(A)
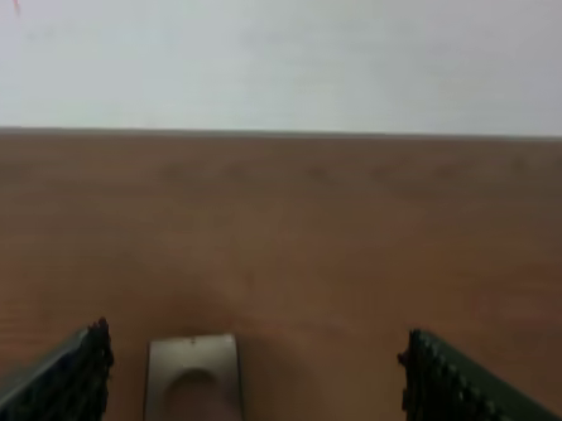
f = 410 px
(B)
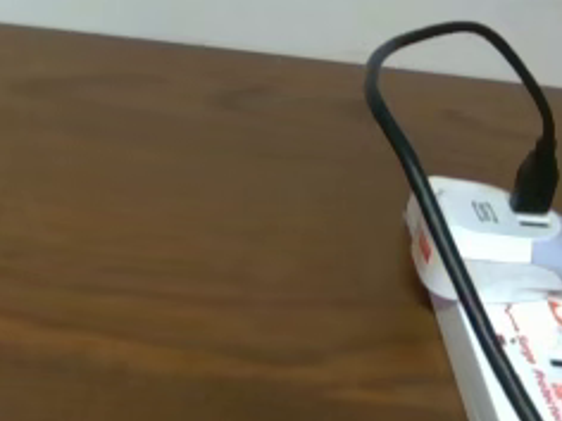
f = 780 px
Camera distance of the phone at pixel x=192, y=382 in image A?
33.7 centimetres
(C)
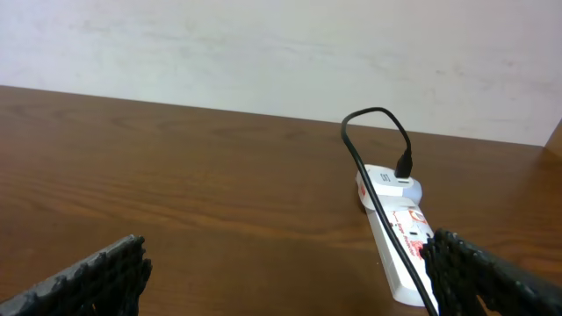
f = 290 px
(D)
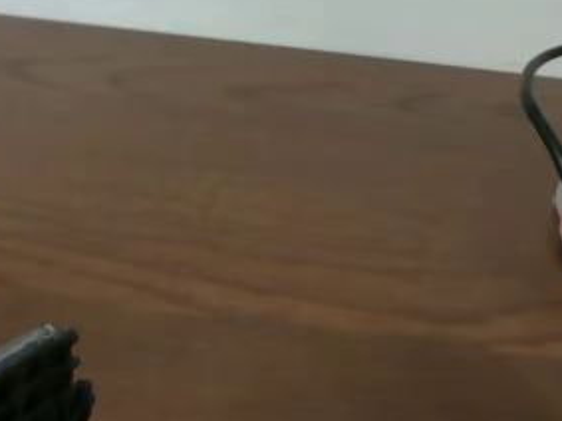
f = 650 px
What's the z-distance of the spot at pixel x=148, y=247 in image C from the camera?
29.3 centimetres
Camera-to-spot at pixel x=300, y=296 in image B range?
37.8 centimetres
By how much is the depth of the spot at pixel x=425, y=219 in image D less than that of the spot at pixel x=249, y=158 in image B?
7.4 centimetres
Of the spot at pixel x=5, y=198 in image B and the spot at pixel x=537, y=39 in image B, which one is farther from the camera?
the spot at pixel x=537, y=39 in image B
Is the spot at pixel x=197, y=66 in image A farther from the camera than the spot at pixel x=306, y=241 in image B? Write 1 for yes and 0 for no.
1
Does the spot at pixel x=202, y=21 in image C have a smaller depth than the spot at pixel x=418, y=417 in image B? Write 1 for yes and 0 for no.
0
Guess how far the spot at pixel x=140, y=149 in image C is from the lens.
44.9 centimetres
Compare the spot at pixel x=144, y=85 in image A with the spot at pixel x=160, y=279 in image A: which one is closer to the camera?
the spot at pixel x=160, y=279 in image A
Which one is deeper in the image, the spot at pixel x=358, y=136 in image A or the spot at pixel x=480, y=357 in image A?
the spot at pixel x=358, y=136 in image A
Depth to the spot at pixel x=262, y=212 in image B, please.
42.6 centimetres
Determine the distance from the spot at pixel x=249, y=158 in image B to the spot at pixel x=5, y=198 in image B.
14.7 centimetres
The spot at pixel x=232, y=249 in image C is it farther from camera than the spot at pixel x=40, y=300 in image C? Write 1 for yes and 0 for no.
1
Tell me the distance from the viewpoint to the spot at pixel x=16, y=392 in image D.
8.8 centimetres
